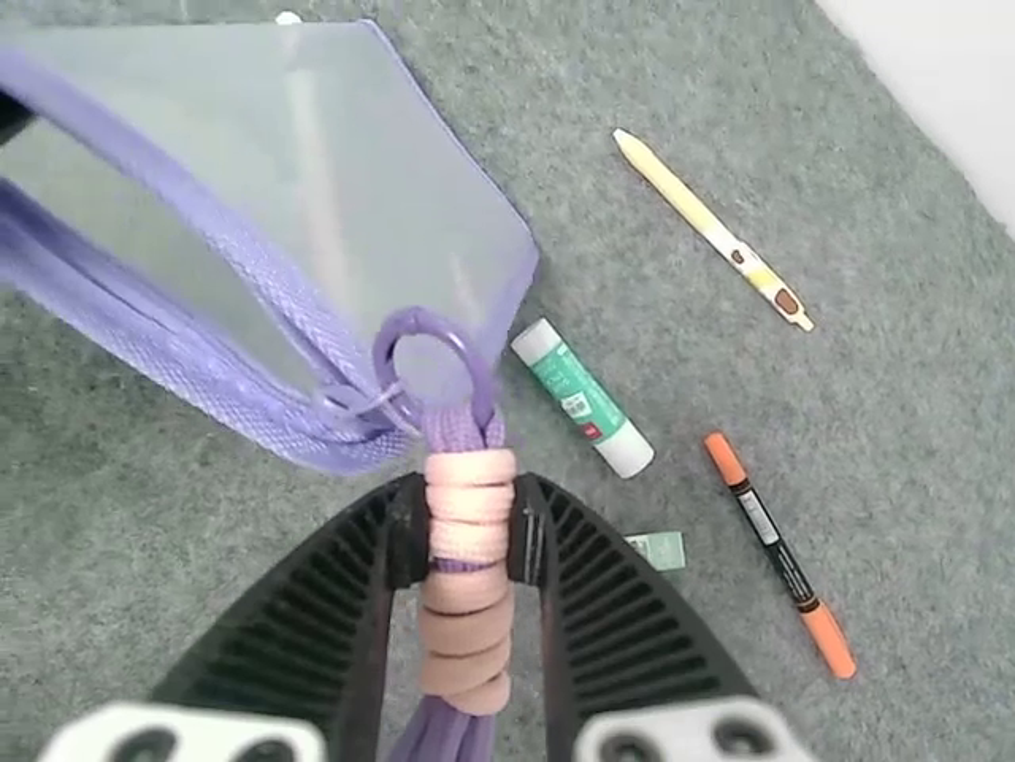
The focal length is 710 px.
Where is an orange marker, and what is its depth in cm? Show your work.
Pixel: (779, 556)
Edges: (713, 432), (850, 676)
Size in the image = sqrt((850 - 713)^2 + (676 - 432)^2) = 280 px
Physical size: about 13.6 cm
Distance from the camera = focal length * physical size / size in the image = 710 * 13.6 / 280 = 34.5 cm
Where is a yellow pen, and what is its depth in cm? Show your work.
Pixel: (714, 229)
Edges: (613, 131), (812, 327)
Size in the image = sqrt((812 - 613)^2 + (327 - 131)^2) = 279 px
Physical size: about 14.5 cm
Distance from the camera = focal length * physical size / size in the image = 710 * 14.5 / 279 = 36.9 cm
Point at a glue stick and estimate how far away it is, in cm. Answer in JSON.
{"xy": [579, 396], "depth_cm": 31.5}
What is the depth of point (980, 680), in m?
0.384
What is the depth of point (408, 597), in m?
0.294
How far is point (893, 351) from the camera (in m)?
0.397
